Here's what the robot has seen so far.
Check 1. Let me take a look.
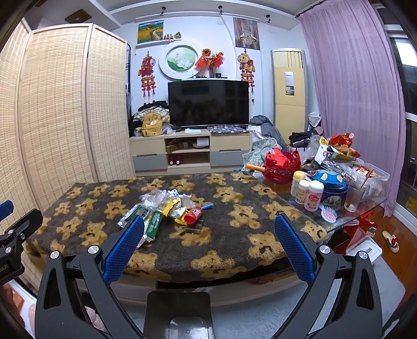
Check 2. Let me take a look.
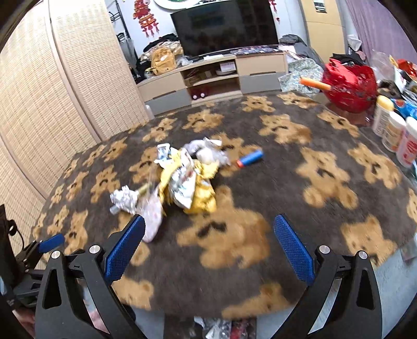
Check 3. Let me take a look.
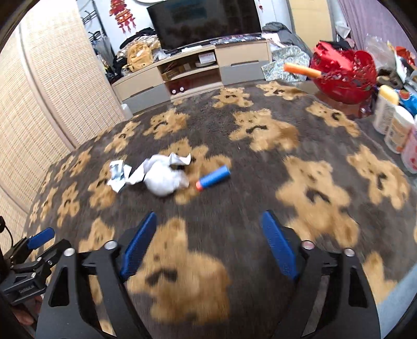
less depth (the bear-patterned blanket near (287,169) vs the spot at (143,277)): the spot at (143,277)
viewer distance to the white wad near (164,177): 0.2 metres
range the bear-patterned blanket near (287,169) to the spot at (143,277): 0.2 metres
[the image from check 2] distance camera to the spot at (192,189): 0.2 metres
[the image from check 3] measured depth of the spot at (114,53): 1.2 metres
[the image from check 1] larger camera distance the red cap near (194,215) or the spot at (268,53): the spot at (268,53)
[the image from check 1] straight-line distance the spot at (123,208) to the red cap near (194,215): 0.3 metres
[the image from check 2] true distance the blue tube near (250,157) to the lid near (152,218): 0.2 metres
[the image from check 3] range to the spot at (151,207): 0.2 metres
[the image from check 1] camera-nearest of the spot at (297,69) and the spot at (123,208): the spot at (123,208)
